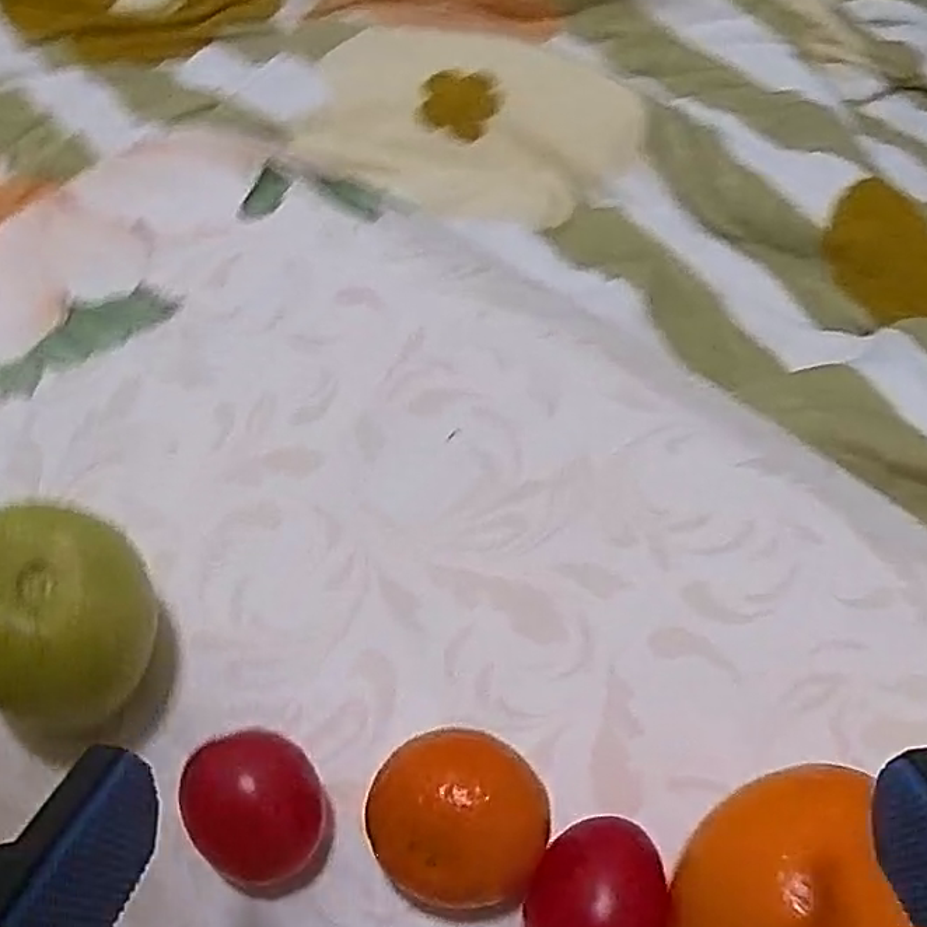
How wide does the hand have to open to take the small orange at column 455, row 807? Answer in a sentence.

Measured across, the small orange at column 455, row 807 comes to 3.6 cm.

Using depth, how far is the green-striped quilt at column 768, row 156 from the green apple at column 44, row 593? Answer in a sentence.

The vector from the green-striped quilt at column 768, row 156 to the green apple at column 44, row 593 has a length of 61.0 cm.

